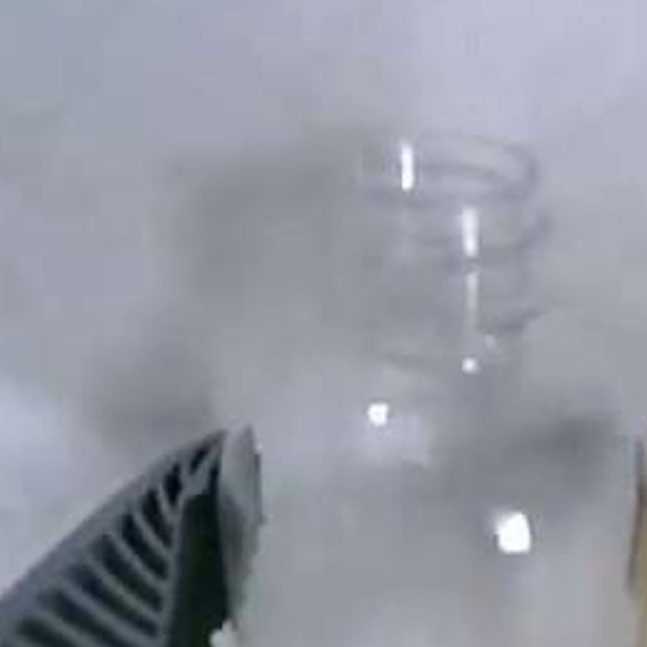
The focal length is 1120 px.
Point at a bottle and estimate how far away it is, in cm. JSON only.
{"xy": [435, 618], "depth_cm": 13.4}
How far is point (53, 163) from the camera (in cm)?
11.6
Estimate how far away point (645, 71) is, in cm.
11.3
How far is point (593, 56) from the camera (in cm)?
11.2
